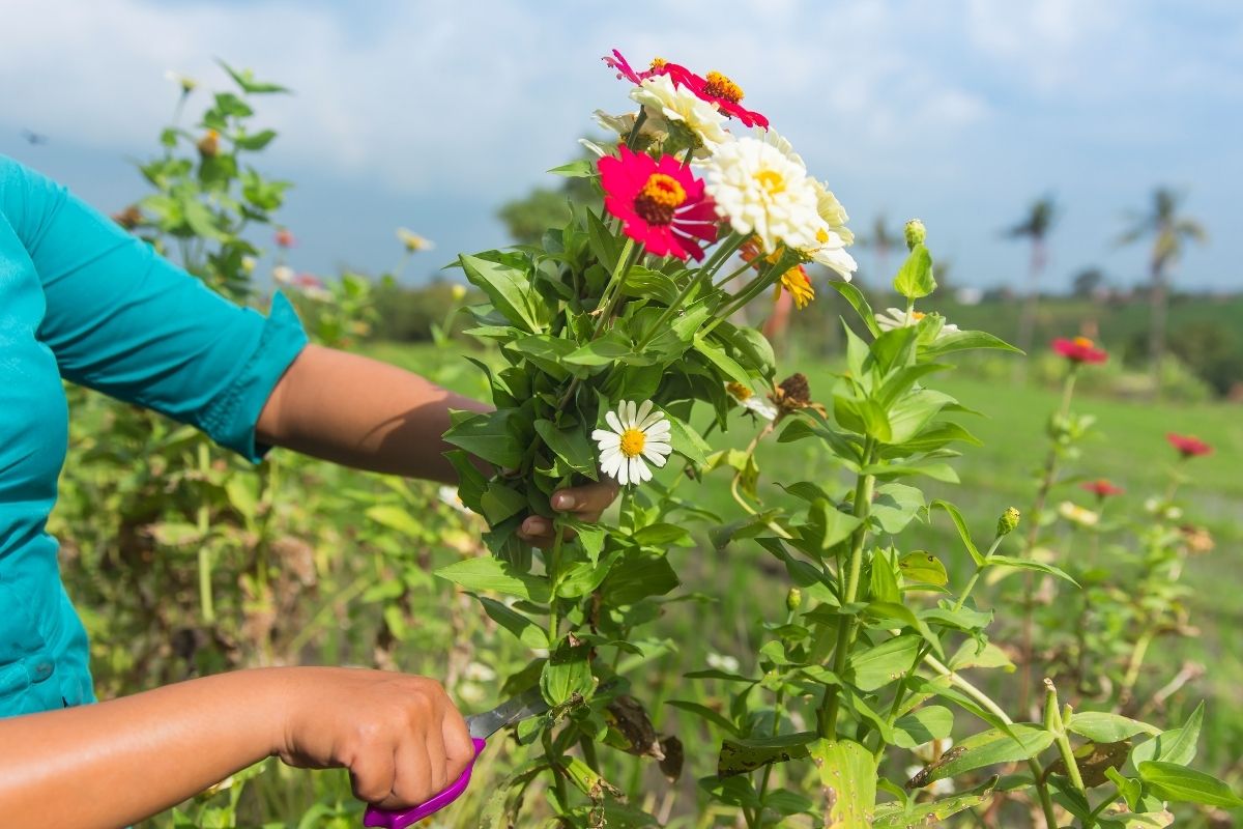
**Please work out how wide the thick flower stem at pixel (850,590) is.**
Just about 0.9 cm.

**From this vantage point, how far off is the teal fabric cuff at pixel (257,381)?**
The teal fabric cuff at pixel (257,381) sits about 111.1 cm away.

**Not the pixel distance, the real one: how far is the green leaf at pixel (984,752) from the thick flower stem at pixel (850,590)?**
Looks like 13.5 cm.

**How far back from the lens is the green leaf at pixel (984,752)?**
That's 85.0 cm.

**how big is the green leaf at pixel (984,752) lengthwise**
9.4 cm, roughly.

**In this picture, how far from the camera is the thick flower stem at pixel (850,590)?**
Its depth is about 83.3 cm.

